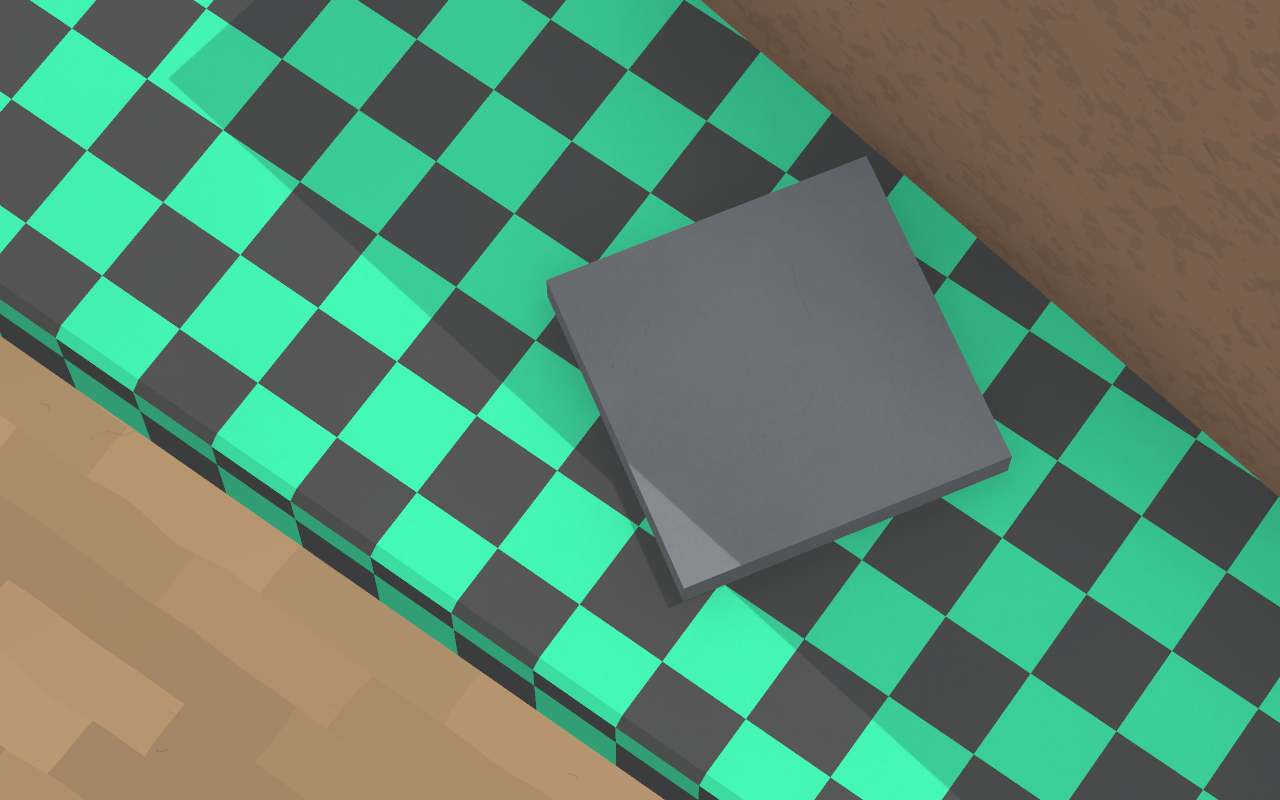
the point at 1,0–the tile at 777,377 distance:
16.2 centimeters
the point at 1182,70-the tile at 777,377 closer to camera:
The point at 1182,70
the point at 1085,268 range from camera:
63.1 centimeters
